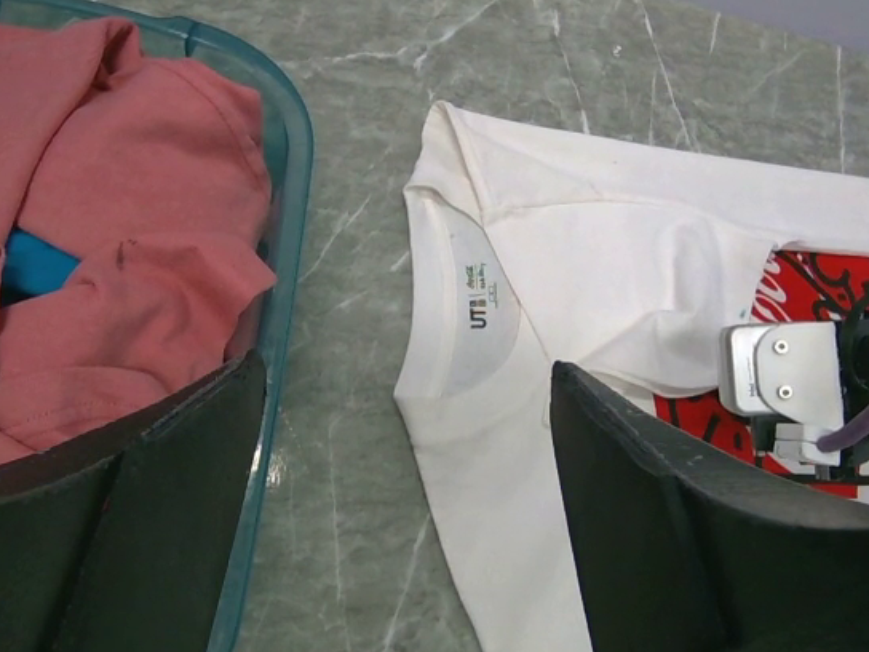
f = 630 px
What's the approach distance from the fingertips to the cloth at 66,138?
5.5 inches.

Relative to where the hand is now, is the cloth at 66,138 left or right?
Left.

